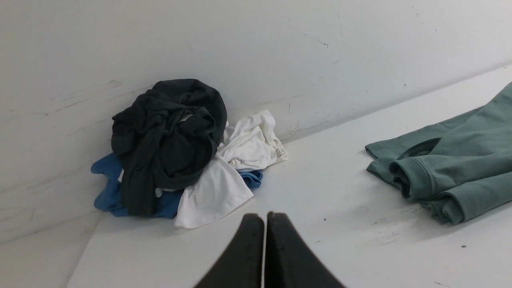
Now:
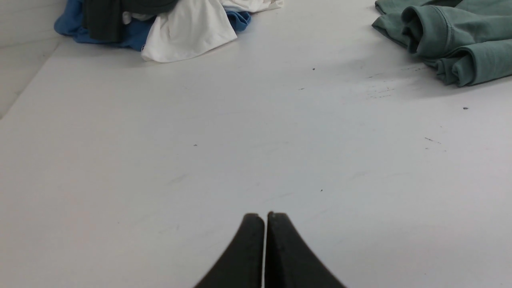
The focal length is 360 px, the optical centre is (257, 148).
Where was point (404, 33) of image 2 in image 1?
[395, 181]
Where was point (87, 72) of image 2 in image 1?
[127, 246]
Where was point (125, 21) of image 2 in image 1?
[158, 195]
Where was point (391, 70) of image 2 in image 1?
[392, 214]
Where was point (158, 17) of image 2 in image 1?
[186, 189]
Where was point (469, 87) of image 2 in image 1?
[462, 224]
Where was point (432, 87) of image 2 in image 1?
[430, 227]
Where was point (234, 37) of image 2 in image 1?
[251, 195]
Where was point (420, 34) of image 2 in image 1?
[408, 182]
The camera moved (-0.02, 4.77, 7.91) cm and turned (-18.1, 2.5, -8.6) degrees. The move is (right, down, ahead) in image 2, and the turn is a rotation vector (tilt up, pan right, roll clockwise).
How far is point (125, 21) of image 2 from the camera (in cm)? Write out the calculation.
Same point in image 1: (158, 195)
Lens distortion: small
Corrected for the turn = (158, 195) rotated by (18.1, -2.5, 8.6) degrees = (142, 63)
Parallax in y = 63 − 21 = 42 px
Pixels from centre = 63 − 148 = -85 px
Depth = (focal length × move down − pixels from centre × move ahead) / parallax = (360 × 4.77 − (-85) × 7.91) / 42 = (1717.2 − (-672.35)) / 42 = 2389.55 / 42 = 56.9 cm
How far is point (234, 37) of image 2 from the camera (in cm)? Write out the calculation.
Same point in image 1: (251, 195)
Lens distortion: small
Corrected for the turn = (251, 195) rotated by (18.1, -2.5, 8.6) degrees = (237, 78)
Parallax in y = 78 − 37 = 41 px
Pixels from centre = 78 − 148 = -70 px
Depth = (focal length × move down − pixels from centre × move ahead) / parallax = (360 × 4.77 − (-70) × 7.91) / 41 = (1717.2 − (-553.7)) / 41 = 2270.9 / 41 = 55.4 cm
